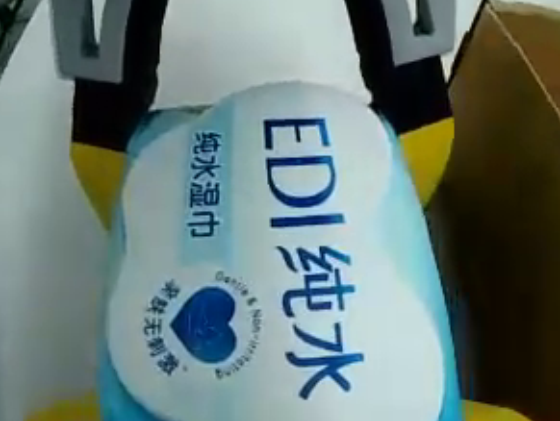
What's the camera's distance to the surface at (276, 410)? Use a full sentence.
The distance from the camera to the surface at (276, 410) is 7.0 centimeters.

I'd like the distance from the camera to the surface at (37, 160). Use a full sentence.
The camera is separated from the surface at (37, 160) by 19.7 centimeters.

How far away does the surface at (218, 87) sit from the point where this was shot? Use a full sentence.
The range from the camera to the surface at (218, 87) is 22.1 centimeters.

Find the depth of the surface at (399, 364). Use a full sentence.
The surface at (399, 364) sits 7.6 centimeters from the camera.

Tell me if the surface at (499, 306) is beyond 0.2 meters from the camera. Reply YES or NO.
NO.

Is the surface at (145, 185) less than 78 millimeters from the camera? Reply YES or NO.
NO.

